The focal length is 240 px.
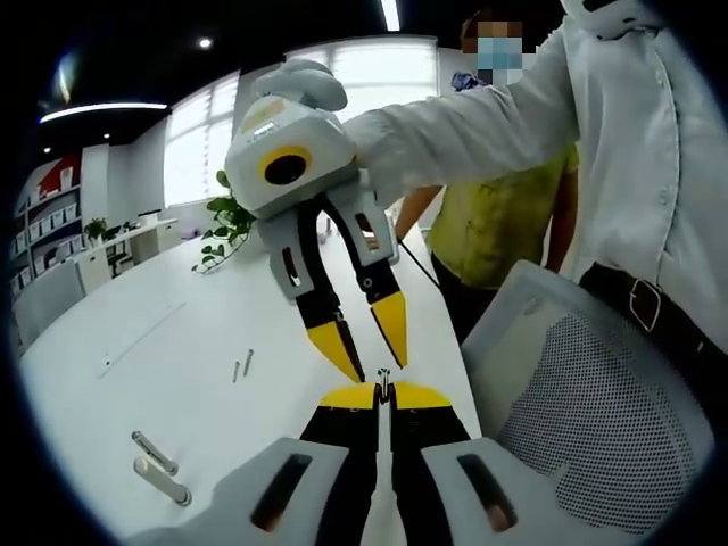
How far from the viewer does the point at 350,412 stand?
8.1 centimetres

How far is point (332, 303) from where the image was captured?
15.2 cm

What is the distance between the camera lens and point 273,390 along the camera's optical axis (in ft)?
0.813

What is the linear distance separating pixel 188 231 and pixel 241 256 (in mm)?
3037

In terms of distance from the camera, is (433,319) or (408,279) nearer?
(433,319)

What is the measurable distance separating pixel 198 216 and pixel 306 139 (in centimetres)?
353.0

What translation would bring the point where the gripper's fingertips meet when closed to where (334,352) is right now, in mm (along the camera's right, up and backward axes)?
(-33, 10, -33)

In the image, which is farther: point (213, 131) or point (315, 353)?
point (213, 131)

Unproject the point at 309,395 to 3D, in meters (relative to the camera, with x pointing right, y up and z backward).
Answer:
(-0.083, -0.139, -0.249)

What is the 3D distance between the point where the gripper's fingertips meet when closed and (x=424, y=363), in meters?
0.211

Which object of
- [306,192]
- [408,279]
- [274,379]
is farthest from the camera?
[408,279]

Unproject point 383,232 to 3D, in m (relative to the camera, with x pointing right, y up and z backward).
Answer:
(0.002, 0.029, -0.154)

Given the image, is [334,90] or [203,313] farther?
[203,313]

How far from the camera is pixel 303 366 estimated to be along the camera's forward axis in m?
0.294

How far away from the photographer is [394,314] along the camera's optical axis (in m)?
0.149

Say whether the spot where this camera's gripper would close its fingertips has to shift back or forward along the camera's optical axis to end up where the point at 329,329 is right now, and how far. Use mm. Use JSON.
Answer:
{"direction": "forward", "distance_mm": 33}

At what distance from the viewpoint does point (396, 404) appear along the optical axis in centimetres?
9.0

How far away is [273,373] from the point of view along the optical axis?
274 mm

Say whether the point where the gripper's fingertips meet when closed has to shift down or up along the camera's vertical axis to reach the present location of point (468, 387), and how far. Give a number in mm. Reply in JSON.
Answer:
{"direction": "down", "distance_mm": 79}

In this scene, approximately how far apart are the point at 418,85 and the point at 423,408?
2.578 m

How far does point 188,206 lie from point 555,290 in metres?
3.823

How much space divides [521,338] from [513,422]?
0.104m

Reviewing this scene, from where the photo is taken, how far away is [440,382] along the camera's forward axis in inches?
10.81

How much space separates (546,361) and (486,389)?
0.095 meters

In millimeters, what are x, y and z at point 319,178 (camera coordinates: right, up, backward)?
(-38, 60, -134)

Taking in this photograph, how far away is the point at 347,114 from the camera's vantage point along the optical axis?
1966mm

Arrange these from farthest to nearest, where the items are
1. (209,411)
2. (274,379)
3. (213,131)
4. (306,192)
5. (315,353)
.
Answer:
(213,131), (315,353), (274,379), (209,411), (306,192)
